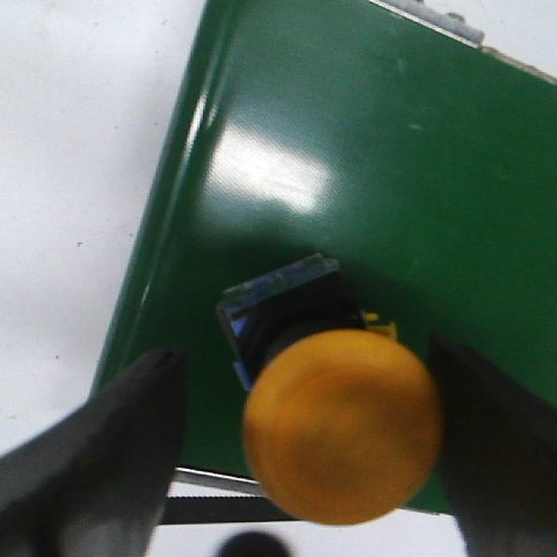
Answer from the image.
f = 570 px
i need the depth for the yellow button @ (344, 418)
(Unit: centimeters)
Around 10.9 centimeters.
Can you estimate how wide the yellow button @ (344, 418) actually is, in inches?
Around 1.6 inches.
